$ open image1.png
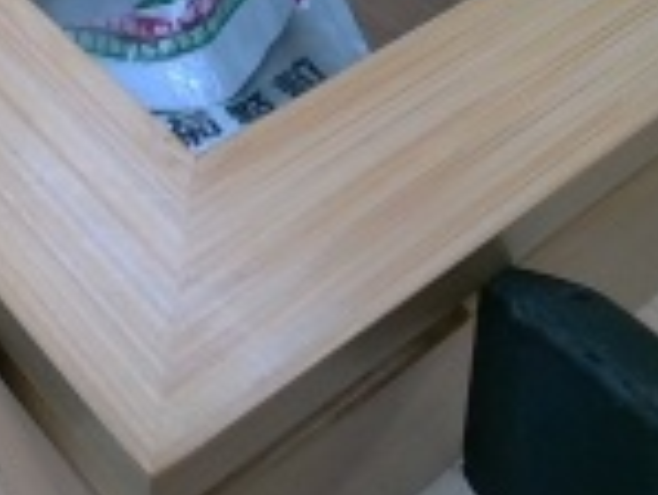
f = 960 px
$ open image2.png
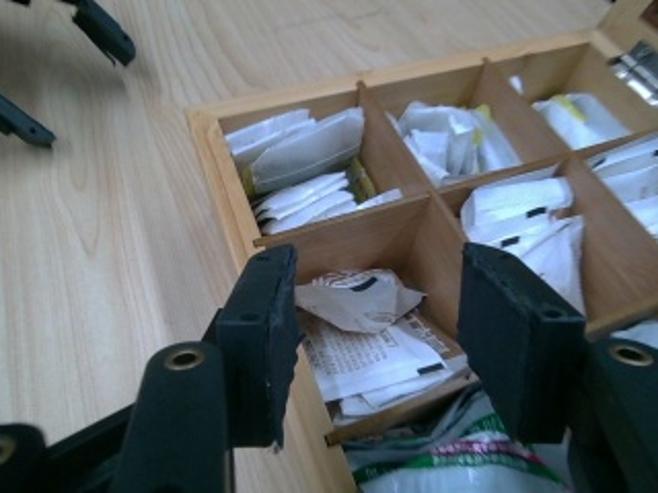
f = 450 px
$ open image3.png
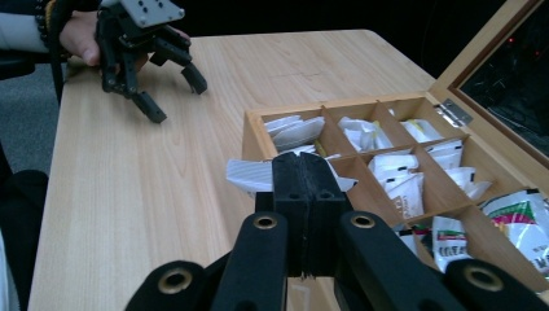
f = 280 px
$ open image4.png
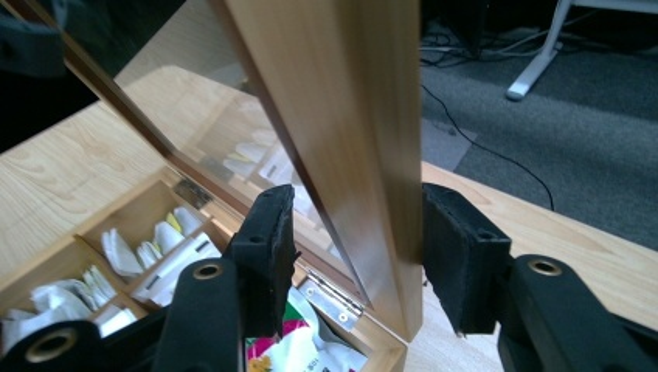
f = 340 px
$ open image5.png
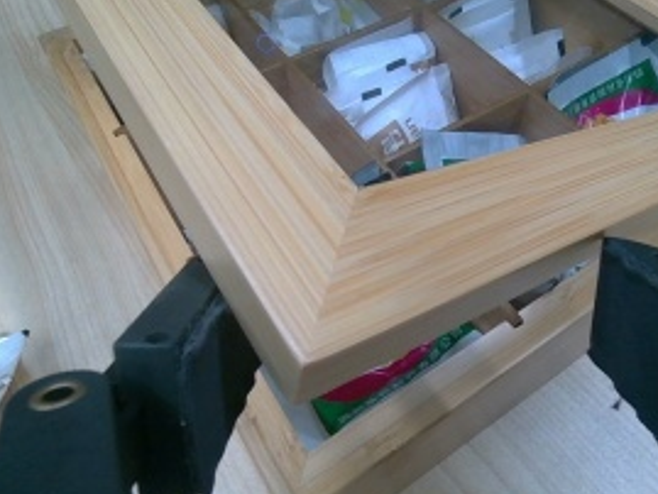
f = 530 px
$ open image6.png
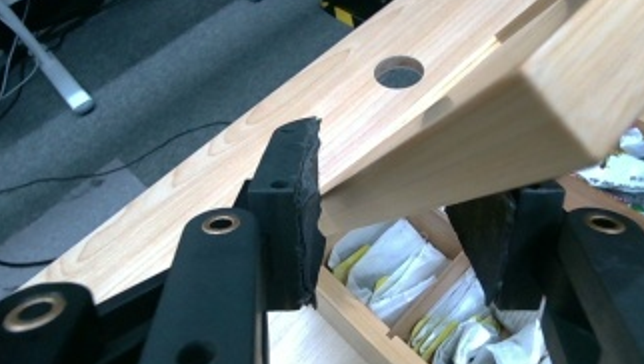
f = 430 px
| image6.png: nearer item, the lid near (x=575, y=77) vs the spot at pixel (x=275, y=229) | The lid near (x=575, y=77). |
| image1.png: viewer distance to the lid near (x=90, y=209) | 3.1 inches. |
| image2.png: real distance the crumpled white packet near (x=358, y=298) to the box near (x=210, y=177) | 2.9 inches. |
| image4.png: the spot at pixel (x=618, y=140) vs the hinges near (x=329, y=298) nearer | The hinges near (x=329, y=298). |
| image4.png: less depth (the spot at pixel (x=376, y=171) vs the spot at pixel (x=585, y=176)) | The spot at pixel (x=376, y=171). |
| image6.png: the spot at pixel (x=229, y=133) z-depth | 16.6 inches. |
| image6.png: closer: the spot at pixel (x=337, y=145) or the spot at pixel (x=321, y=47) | The spot at pixel (x=337, y=145). |
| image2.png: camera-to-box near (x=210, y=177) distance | 6.9 inches. |
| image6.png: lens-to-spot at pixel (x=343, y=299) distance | 9.0 inches. |
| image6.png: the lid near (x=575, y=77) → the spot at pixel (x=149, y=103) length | 62.9 inches. |
